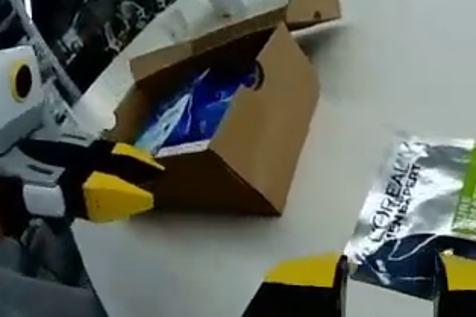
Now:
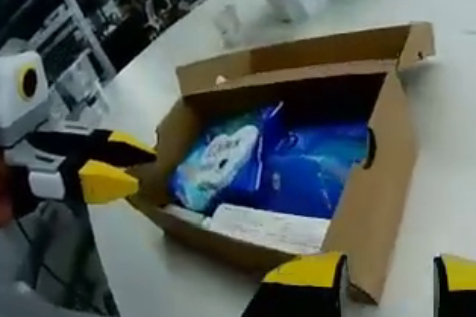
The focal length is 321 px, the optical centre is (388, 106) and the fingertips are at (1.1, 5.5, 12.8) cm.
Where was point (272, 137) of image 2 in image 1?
[200, 96]
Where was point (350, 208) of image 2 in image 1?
[236, 119]
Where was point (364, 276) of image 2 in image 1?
[256, 178]
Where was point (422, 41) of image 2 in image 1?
[320, 3]
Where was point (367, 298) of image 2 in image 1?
[270, 206]
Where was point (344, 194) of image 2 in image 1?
[230, 109]
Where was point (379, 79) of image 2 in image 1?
[272, 30]
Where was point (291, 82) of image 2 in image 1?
[213, 50]
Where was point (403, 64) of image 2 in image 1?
[295, 18]
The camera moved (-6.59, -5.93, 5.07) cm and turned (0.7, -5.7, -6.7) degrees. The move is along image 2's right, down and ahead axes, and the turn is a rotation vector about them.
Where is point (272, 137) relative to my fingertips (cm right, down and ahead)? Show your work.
Same point in image 1: (200, 96)
Lens distortion: too large to triangulate
Estimated depth ≈ 28.4 cm
Right of the camera ≈ -10.8 cm
Down from the camera ≈ 2.9 cm
From the fingertips = (right, down, depth) − fingertips = (-10.8, 2.9, 28.4) − (1.1, 5.5, 12.8) = (-11.9, -2.6, 15.6) cm
Between the fingers? no
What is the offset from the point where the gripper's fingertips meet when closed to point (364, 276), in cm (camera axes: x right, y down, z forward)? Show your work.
Same point in image 1: (256, 178)
Lens distortion: too large to triangulate
Estimated depth ≈ 18.2 cm
Right of the camera ≈ -1.5 cm
Down from the camera ≈ 10.7 cm
From the fingertips = (right, down, depth) − fingertips = (-1.5, 10.7, 18.2) − (1.1, 5.5, 12.8) = (-2.6, 5.2, 5.4) cm
Between the fingers? no
